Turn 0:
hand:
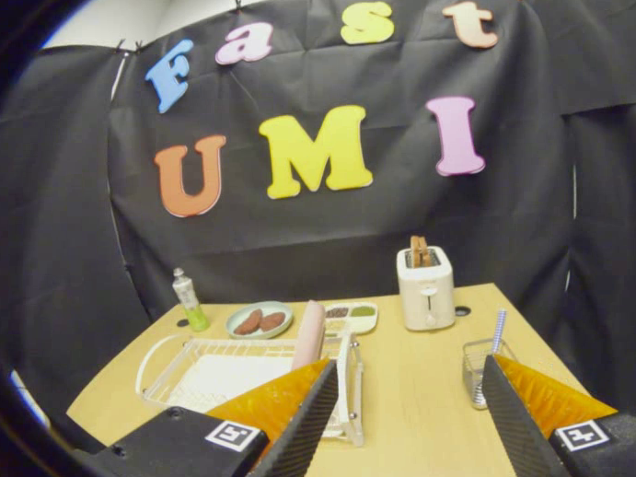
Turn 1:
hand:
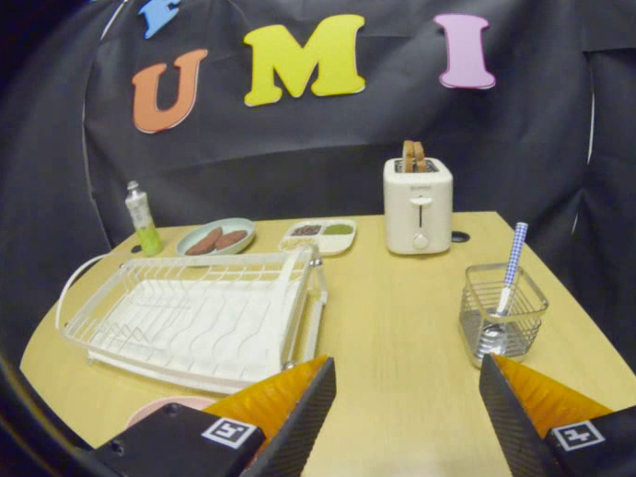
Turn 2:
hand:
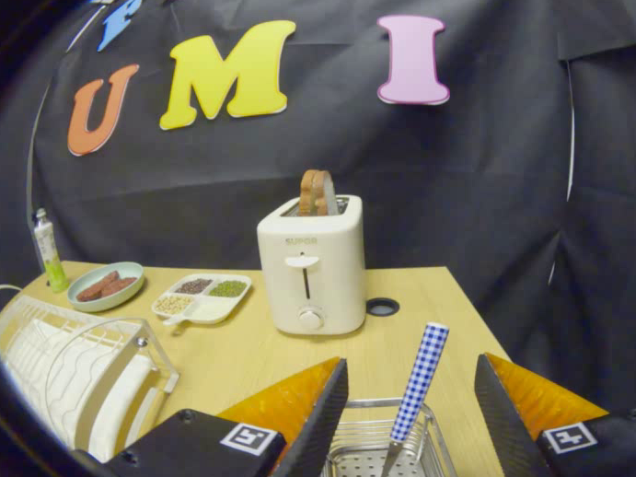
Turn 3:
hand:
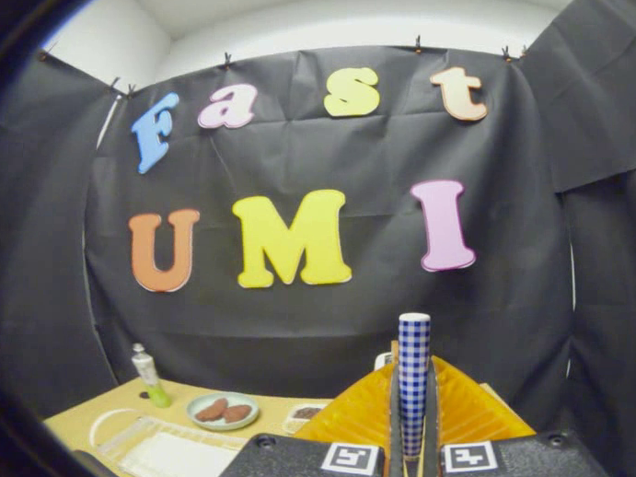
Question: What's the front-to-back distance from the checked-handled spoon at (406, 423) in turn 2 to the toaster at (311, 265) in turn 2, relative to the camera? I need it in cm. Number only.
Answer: 21.8

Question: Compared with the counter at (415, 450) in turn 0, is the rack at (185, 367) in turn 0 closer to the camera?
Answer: No.

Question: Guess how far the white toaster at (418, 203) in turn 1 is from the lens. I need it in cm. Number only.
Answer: 48.0

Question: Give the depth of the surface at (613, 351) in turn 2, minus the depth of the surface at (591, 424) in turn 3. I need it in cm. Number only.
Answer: -9.3

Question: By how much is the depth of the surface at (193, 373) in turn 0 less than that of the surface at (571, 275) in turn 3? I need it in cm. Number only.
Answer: 13.0

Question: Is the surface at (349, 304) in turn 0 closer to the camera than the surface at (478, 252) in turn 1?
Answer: No.

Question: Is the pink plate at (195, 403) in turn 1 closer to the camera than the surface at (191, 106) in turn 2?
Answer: Yes.

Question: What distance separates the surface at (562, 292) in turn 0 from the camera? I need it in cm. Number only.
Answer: 83.0

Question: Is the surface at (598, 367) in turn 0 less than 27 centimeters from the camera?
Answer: No.

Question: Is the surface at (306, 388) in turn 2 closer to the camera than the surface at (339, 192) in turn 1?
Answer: Yes.

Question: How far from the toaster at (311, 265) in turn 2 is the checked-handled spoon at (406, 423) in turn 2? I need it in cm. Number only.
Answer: 23.2

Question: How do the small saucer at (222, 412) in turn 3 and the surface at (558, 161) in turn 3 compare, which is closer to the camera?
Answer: small saucer at (222, 412) in turn 3

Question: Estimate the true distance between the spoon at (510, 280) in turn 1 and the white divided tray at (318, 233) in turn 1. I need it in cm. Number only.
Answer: 46.5

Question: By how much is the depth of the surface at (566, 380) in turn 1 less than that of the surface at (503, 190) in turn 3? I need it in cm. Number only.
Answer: 61.8

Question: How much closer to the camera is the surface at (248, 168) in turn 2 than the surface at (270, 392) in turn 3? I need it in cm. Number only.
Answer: 16.7

